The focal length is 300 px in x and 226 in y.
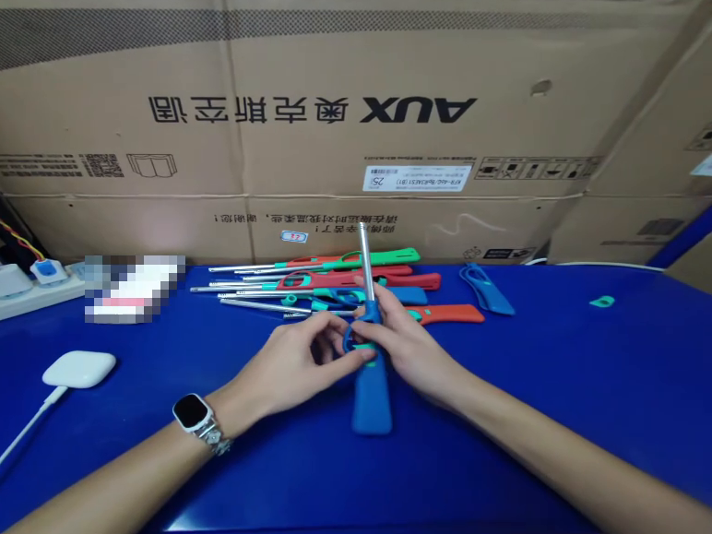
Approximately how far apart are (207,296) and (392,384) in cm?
27.8

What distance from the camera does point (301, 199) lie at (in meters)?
0.422

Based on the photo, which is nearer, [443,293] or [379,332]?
[379,332]

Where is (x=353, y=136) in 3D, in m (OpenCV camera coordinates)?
(-0.004, -0.219, 0.359)

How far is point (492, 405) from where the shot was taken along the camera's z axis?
0.831 ft

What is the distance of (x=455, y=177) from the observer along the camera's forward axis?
1.426 feet

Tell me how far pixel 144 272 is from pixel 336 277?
0.282 metres

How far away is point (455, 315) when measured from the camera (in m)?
0.437

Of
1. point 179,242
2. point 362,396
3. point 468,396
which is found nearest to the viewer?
point 468,396

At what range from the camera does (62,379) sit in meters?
0.263

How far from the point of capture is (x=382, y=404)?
29.1cm

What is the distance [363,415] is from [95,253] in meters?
0.509

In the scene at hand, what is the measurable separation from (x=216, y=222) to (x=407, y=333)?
1.120 ft

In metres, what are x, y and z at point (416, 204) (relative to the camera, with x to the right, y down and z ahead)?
(0.088, -0.127, 0.464)

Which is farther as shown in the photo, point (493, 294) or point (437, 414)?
point (493, 294)

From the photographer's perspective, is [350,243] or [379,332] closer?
[379,332]

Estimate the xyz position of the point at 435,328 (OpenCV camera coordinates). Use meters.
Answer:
(0.099, 0.105, 0.433)

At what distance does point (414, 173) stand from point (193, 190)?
314 millimetres

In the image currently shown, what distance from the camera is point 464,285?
0.520 meters

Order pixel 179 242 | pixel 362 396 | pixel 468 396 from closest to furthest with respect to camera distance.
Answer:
pixel 468 396 < pixel 362 396 < pixel 179 242

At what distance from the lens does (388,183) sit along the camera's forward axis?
1.382 feet

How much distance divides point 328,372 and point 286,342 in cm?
4.8

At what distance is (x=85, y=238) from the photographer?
408 mm
